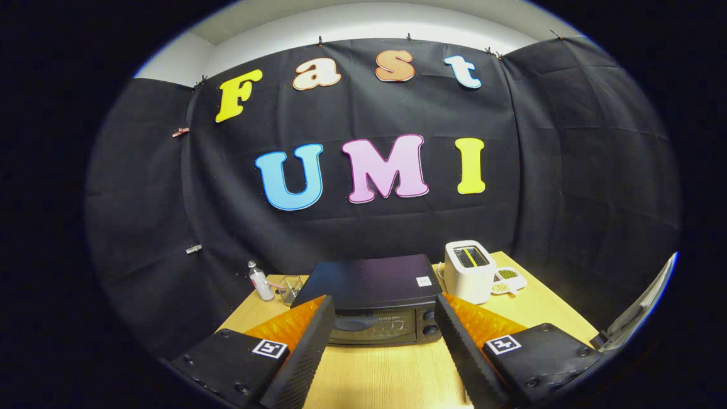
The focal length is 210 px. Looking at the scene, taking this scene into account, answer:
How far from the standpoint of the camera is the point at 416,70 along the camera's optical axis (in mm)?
778

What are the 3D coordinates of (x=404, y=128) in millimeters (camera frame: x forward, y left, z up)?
(839, -174, 389)

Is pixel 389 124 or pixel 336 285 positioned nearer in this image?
pixel 336 285

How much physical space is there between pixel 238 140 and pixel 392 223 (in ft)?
2.836

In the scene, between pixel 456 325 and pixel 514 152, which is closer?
pixel 456 325

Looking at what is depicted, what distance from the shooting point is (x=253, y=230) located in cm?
87.3

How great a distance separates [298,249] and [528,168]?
1.278m

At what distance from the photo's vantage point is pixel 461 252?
1.883 feet

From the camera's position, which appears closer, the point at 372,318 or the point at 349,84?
the point at 372,318

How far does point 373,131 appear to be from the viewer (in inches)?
33.04

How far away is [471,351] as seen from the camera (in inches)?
2.31

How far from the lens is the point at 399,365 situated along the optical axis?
1.041 feet

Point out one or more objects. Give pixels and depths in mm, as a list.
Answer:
- small dish [509,280]: 508 mm
- toaster oven [375,303]: 354 mm
- white toaster [469,270]: 460 mm

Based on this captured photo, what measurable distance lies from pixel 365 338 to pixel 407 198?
2.206ft

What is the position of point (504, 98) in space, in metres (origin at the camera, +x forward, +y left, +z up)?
(0.792, -0.759, 0.698)

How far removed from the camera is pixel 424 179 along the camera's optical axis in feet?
2.896

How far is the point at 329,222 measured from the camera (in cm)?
90.3

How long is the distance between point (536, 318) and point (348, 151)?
96.5cm
